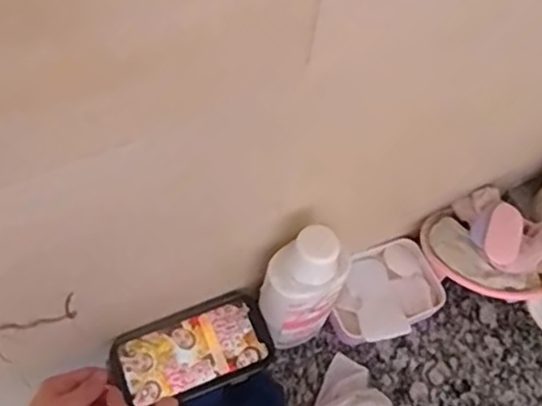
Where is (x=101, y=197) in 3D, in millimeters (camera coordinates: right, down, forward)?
(-113, -4, 423)

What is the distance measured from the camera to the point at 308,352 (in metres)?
0.72

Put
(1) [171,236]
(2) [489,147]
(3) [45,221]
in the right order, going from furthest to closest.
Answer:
1. (2) [489,147]
2. (1) [171,236]
3. (3) [45,221]

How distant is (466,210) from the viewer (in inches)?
28.99

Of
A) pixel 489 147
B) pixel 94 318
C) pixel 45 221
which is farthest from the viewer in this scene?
pixel 489 147

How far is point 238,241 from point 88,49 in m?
0.30

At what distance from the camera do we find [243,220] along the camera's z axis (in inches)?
21.64

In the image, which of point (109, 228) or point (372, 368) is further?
point (372, 368)

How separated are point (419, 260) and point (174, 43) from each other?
524mm

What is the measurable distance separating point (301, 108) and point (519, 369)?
457 millimetres

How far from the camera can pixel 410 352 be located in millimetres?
735

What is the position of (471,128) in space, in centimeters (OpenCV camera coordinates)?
(17.8, -6.7, 58.8)

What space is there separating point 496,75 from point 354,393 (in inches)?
13.28

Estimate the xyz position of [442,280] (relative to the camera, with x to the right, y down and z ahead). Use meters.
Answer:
(0.194, 0.088, 0.756)

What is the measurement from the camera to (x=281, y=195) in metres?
0.54

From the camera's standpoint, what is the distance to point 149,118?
365 mm

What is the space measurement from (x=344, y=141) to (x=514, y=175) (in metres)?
0.31

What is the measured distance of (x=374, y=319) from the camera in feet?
2.35

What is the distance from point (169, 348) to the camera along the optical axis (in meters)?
0.64

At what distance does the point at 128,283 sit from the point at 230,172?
0.15 m

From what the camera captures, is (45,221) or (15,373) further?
(15,373)

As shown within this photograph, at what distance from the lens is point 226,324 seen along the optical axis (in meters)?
0.66

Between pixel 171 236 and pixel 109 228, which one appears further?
pixel 171 236
